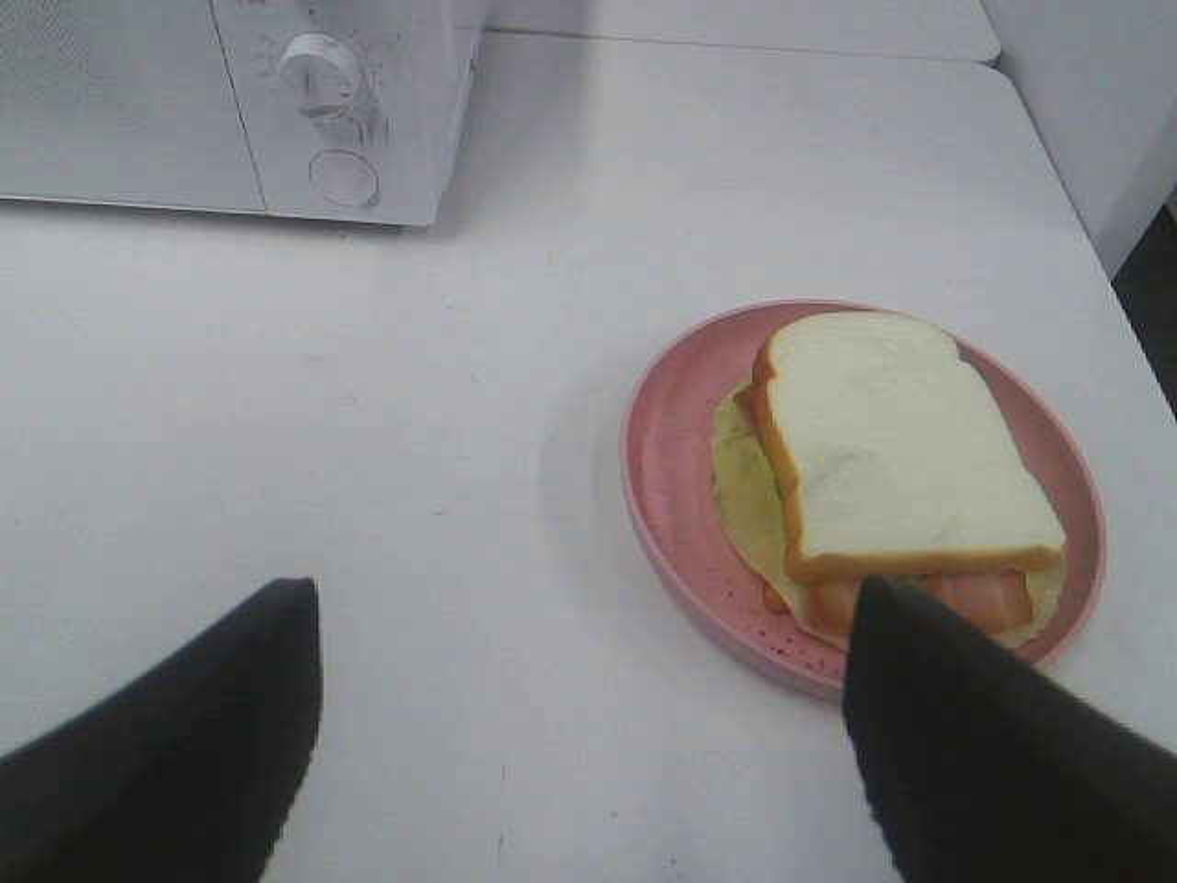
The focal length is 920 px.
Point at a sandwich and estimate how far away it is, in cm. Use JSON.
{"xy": [865, 455], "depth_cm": 38.6}
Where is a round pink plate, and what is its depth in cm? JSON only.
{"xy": [668, 431], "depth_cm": 44.0}
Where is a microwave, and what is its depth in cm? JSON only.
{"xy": [284, 109], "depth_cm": 45.9}
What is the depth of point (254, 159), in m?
0.482
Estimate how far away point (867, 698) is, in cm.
11.5
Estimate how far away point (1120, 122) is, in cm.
53.6
